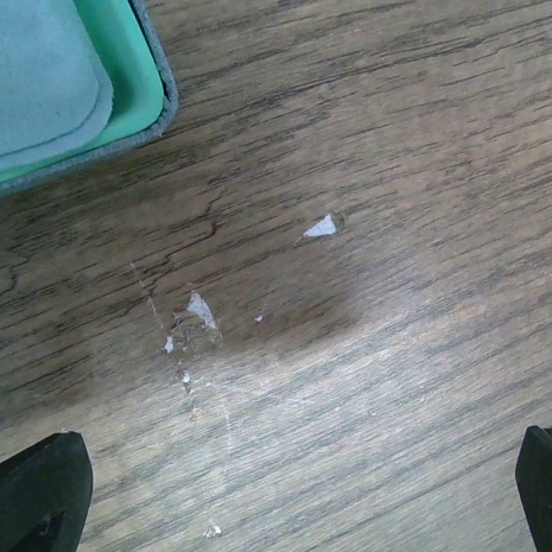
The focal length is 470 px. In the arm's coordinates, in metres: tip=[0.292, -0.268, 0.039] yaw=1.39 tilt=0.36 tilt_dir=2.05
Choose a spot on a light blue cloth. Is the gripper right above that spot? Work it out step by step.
Light blue cloth: at (16, 88)
Where the gripper would land: (270, 394)
Gap right in the picture ≈ -0.049 m
Gap up in the picture ≈ 0.073 m
Picture right, in the arm's axes = (cos(yaw), sin(yaw)) = (cos(1.39), sin(1.39)) = (0.180, 0.984)
Picture up, in the arm's axes = (-sin(yaw), cos(yaw)) = (-0.984, 0.180)
Move = gap right × picture right + gap up × picture up = -0.049 × (0.180, 0.984) + 0.073 × (-0.984, 0.180) = (-0.081, -0.035) m
Goal = tip + move = (0.292, -0.268) + (-0.081, -0.035) = (0.211, -0.303) m
Length of the move = √((-0.081)² + (-0.035)²) = 0.088 m
Lined up (within 0.02 m)? 0.088 ≥ 0.02, so no
